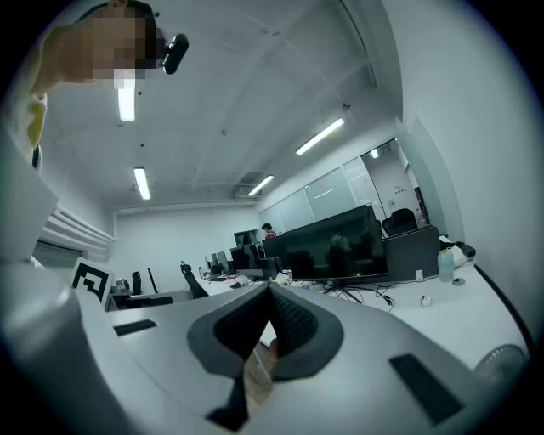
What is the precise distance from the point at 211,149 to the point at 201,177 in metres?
1.115

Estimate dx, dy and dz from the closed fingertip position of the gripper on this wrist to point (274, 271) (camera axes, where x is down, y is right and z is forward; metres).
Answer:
(0.458, 0.042, 1.121)

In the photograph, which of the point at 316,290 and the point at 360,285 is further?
the point at 316,290

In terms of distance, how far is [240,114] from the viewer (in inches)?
78.27

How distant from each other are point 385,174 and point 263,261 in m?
3.014

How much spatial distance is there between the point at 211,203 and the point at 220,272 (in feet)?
7.825

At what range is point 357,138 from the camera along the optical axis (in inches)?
88.50

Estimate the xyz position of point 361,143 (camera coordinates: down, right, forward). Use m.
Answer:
(-1.688, 1.989, 2.205)

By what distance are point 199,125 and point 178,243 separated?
3.147 m

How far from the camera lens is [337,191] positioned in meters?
2.819

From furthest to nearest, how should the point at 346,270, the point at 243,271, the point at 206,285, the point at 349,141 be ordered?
1. the point at 349,141
2. the point at 206,285
3. the point at 243,271
4. the point at 346,270

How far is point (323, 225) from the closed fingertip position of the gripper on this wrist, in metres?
0.683

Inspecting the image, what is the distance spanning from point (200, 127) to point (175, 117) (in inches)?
19.43

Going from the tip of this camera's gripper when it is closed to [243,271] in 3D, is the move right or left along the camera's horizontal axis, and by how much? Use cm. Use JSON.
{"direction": "left", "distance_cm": 32.3}

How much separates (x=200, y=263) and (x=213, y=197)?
223.2 centimetres

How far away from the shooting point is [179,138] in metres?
1.903

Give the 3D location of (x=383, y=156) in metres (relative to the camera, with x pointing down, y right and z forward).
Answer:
(-1.374, 2.444, 2.065)

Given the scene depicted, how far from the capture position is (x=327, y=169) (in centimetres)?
290.6

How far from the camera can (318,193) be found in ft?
10.510

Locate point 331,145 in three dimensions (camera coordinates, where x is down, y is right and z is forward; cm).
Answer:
(-183.2, 148.3, 271.7)

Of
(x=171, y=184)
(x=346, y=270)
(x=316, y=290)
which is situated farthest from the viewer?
(x=171, y=184)

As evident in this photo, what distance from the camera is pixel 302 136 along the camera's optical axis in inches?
121.41

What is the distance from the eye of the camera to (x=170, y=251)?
307.6 centimetres

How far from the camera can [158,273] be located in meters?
2.698

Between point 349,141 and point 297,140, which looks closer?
point 349,141

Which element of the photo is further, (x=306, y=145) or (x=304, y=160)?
(x=304, y=160)

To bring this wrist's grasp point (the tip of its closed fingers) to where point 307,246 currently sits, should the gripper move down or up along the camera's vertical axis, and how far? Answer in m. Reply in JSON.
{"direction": "down", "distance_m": 0.117}
